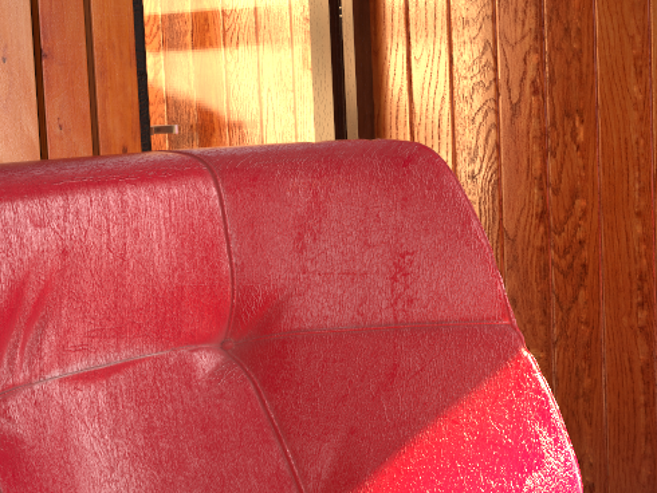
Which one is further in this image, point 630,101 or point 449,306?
point 630,101

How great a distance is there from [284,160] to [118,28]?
3.01 feet

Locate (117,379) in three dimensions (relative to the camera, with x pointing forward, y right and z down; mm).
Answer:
(906, -160, 101)

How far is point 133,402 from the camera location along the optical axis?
91cm

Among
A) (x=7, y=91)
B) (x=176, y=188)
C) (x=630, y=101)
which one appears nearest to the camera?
(x=176, y=188)

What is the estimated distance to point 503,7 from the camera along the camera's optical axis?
2.51m

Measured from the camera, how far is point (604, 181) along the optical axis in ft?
7.90

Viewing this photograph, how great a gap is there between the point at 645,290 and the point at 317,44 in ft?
3.13

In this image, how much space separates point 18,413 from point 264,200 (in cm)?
26

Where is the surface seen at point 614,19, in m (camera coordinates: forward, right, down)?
(2.35, 0.57, -0.45)

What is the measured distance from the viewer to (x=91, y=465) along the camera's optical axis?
874mm

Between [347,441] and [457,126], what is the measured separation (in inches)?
68.7

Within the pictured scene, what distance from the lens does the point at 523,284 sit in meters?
2.57

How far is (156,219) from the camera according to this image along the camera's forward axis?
0.92 m

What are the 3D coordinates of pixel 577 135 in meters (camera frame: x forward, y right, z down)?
(2.44, 0.51, -0.23)

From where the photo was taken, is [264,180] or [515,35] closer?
[264,180]

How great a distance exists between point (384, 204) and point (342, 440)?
0.64ft

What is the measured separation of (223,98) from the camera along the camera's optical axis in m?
2.95

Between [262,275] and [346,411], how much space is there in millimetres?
129

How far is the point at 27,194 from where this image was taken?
2.72 feet

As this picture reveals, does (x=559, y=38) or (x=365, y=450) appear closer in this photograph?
(x=365, y=450)

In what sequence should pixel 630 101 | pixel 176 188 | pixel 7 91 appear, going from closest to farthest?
1. pixel 176 188
2. pixel 7 91
3. pixel 630 101

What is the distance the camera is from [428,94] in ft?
8.76
